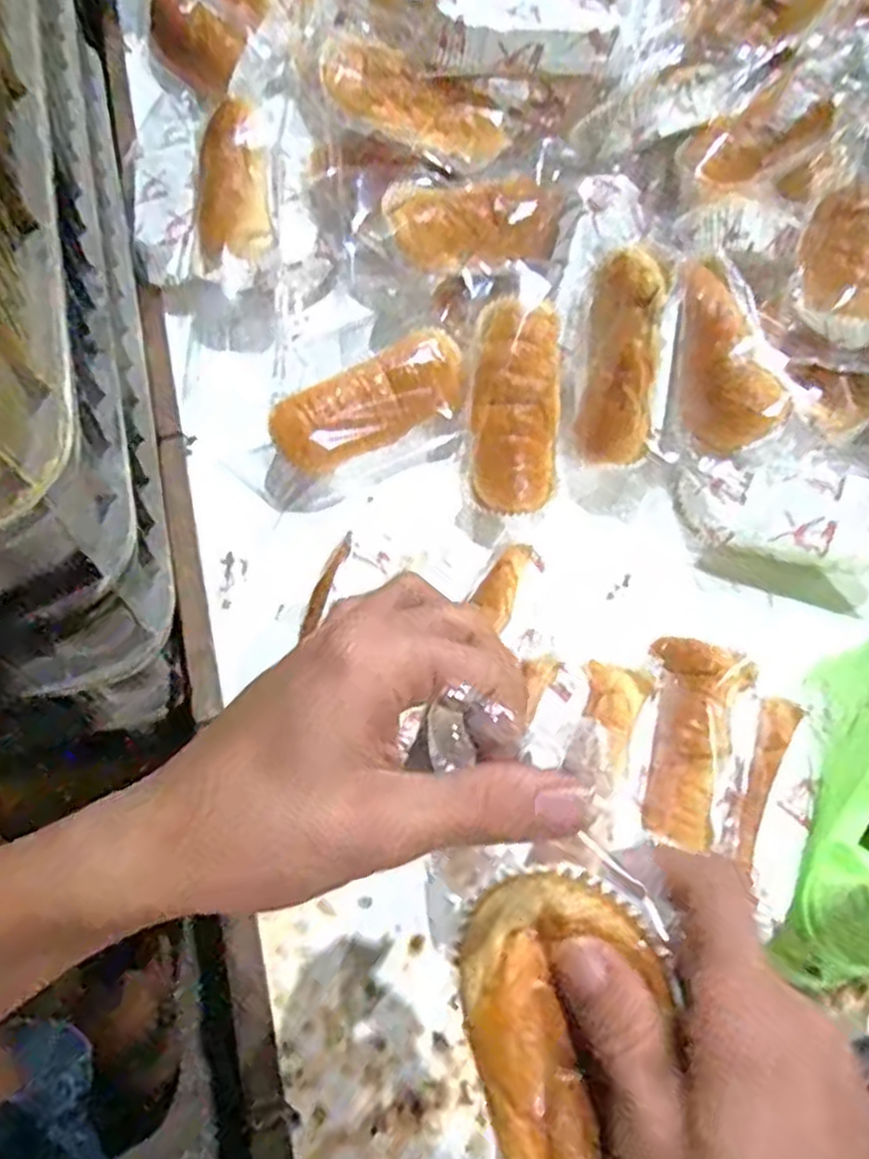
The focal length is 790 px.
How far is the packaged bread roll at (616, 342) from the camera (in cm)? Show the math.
Edges: (636, 246), (609, 465)
Real span ≈ 14.9 cm
Apparent span = √((636 − 609)² + (465 − 246)²) = 221 px
Depth = focal length × real span ÷ apparent span = 790 × 14.9 ÷ 221 = 53.3 cm
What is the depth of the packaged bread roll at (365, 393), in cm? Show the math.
Edges: (276, 451), (463, 358)
Real span ≈ 14.5 cm
Apparent span = √((463 − 276)² + (451 − 358)²) = 209 px
Depth = focal length × real span ÷ apparent span = 790 × 14.5 ÷ 209 = 54.8 cm
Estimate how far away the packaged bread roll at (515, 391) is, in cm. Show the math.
Edges: (515, 296), (515, 515)
Real span ≈ 15.0 cm
Apparent span = 515 − 296 = 219 px
Depth = focal length × real span ÷ apparent span = 790 × 15.0 ÷ 219 = 54.1 cm
